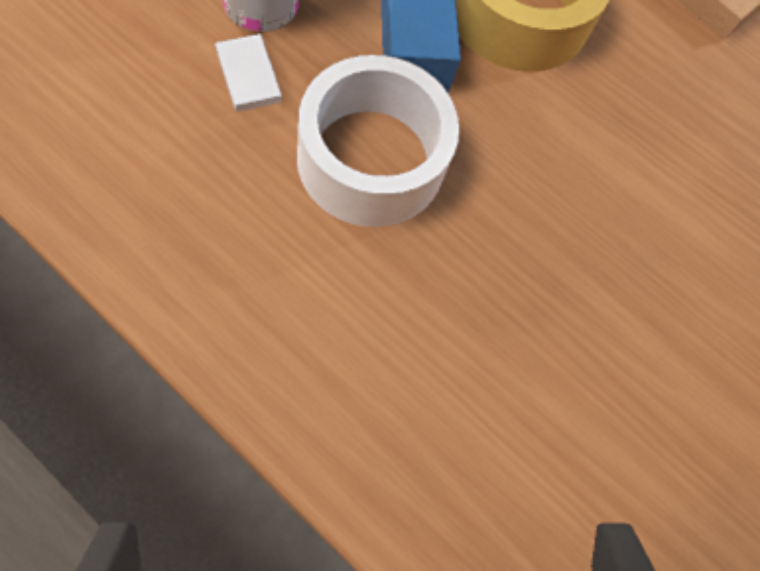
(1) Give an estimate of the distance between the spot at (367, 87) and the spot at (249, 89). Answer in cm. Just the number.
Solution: 7.9
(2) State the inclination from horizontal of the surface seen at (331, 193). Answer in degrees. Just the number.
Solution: 90
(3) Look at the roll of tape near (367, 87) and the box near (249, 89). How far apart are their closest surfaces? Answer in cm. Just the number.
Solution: 2.4
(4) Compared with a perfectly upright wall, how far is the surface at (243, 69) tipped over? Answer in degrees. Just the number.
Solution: 90
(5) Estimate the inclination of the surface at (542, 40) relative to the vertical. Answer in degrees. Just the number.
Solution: 0
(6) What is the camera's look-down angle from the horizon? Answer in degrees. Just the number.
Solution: 69
